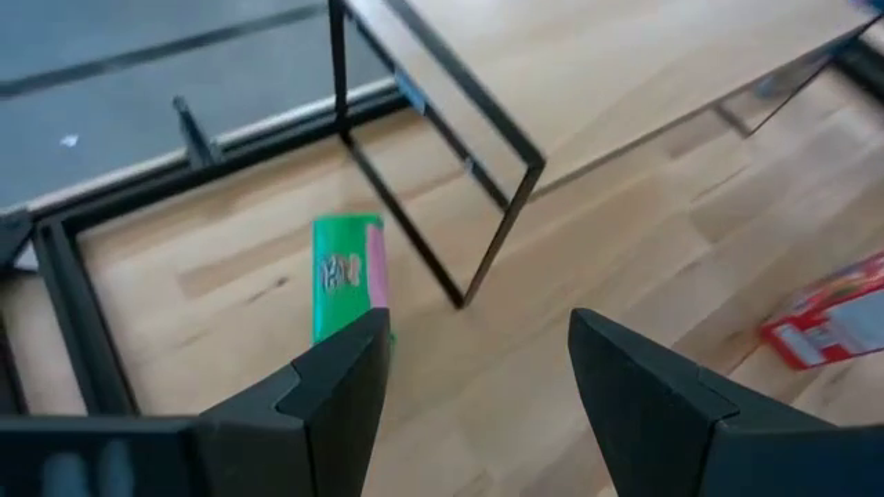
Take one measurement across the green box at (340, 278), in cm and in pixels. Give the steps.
True size: about 3.6 cm
Opposite edges: (311, 278), (384, 278)
Apparent size = 384 - 311 = 73 px
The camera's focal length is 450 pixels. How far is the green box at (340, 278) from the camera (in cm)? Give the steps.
Distance = focal length * true size / apparent size = 450 * 3.6 / 73 = 22.2 cm
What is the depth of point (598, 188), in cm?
43.3
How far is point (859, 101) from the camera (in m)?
0.56
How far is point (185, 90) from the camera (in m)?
1.52
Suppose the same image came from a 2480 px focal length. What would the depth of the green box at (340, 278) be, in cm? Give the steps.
Distance = focal length * true size / apparent size = 2480 * 3.6 / 73 = 122.3 cm
